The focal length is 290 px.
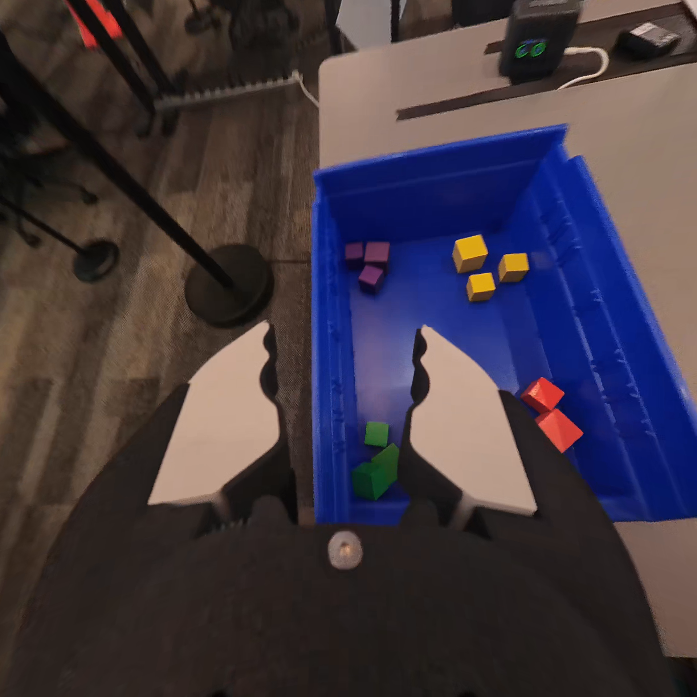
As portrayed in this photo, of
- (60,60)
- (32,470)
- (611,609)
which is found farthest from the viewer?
(60,60)

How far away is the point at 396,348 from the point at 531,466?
235 millimetres

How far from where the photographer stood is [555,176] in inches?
9.70

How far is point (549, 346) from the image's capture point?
0.879 feet

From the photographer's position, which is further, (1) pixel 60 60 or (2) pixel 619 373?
(1) pixel 60 60

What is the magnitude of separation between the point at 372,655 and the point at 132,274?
5.890 ft

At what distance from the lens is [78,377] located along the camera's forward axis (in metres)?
1.29

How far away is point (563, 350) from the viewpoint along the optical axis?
9.85 inches

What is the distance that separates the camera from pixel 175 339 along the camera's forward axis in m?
1.26

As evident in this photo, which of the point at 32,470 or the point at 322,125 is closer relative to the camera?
the point at 322,125

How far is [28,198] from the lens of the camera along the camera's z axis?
174.1 cm

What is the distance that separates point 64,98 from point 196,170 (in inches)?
60.09

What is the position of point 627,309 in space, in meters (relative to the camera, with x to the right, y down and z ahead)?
(0.181, -0.025, 0.190)

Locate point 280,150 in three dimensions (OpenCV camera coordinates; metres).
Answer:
(-0.354, -1.035, 1.529)

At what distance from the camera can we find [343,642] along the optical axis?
0.04m

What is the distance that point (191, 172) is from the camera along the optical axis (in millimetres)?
1592

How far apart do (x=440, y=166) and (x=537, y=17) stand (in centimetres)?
28.7

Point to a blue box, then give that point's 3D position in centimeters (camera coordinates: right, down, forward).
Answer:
(588, 271), at (18.0, -5.7, 21.9)
